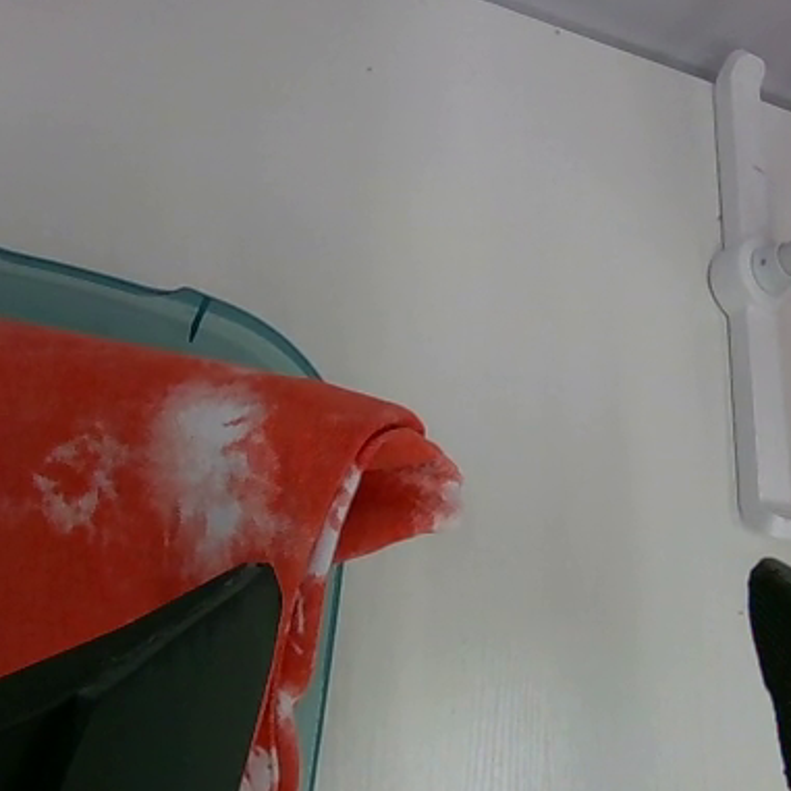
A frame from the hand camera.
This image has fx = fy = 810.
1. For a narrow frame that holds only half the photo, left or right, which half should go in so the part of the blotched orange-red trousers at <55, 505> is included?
left
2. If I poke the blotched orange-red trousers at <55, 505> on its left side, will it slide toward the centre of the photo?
yes
